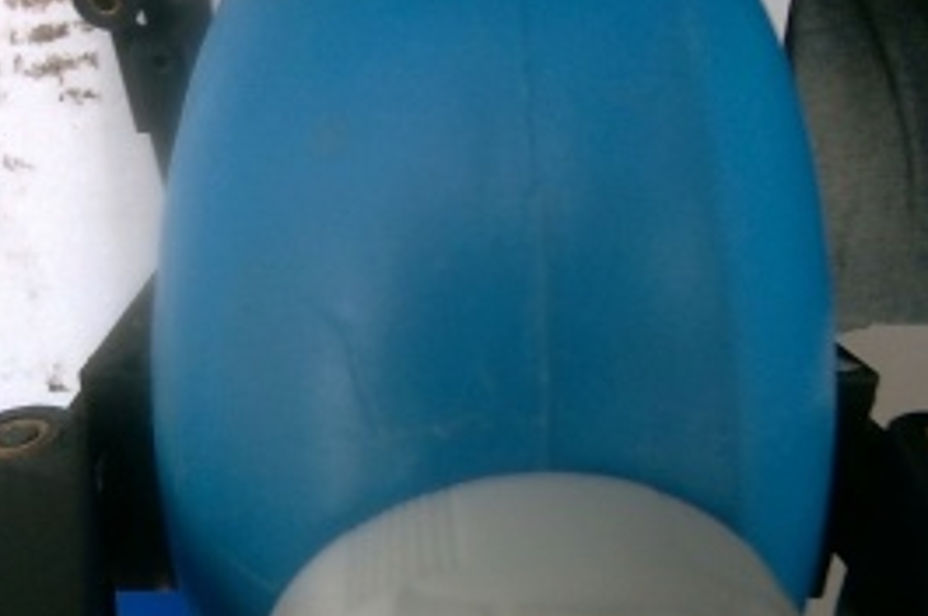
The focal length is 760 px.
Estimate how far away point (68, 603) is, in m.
0.058
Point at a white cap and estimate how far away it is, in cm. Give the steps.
Location: (551, 593)
Endpoints: (295, 581), (772, 581)
Size in pixels = 772 - 295 = 477 px
True size ≈ 3.6 cm
Distance = focal length · true size / size in pixels = 760 · 3.6 / 477 = 5.7 cm
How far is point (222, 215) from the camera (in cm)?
7.3
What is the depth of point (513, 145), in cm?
6.7
